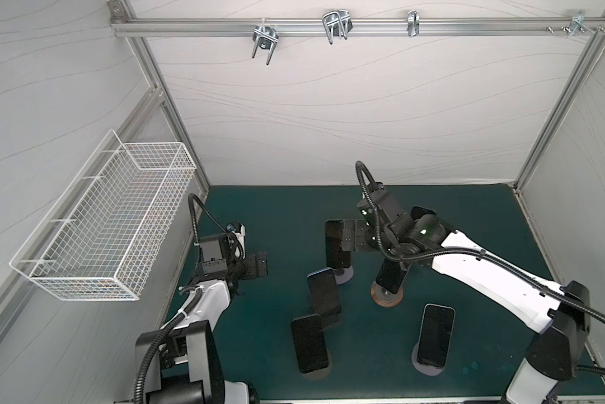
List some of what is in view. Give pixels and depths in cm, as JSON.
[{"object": "grey stand", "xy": [316, 375], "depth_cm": 80.7}, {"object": "white wire basket", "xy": [107, 232], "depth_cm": 70.4}, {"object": "black phone", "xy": [323, 288], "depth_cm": 82.2}, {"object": "wood ring phone stand", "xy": [383, 297], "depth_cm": 95.0}, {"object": "black phone", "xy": [311, 345], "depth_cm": 77.6}]
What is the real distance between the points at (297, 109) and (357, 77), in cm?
21.4
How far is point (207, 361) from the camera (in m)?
0.441
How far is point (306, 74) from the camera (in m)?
0.947
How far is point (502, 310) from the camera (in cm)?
50.6
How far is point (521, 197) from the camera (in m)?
1.288
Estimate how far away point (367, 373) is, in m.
0.823
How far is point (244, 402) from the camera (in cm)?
63.7
